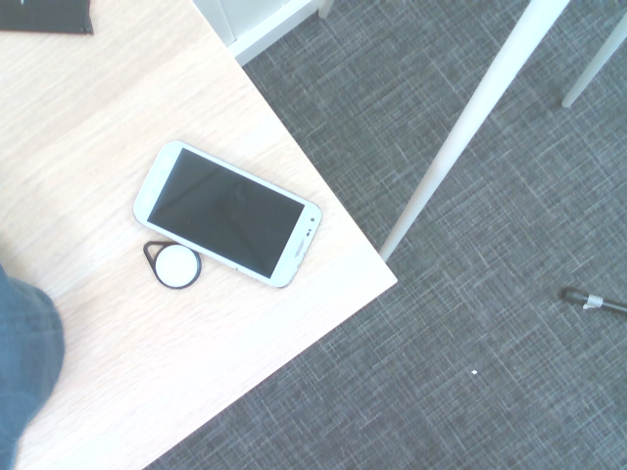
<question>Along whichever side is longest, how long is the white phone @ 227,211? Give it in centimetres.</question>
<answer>About 13.8 cm.</answer>
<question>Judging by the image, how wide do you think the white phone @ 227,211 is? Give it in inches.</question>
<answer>About 2.8 in.</answer>
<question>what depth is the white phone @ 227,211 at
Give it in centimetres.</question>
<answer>About 46.3 cm.</answer>
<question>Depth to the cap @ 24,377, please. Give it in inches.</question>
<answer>About 15.9 in.</answer>
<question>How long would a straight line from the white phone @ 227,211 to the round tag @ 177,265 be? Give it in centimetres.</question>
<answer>About 5.8 cm.</answer>
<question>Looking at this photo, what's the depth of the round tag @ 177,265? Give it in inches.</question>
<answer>About 18.4 in.</answer>
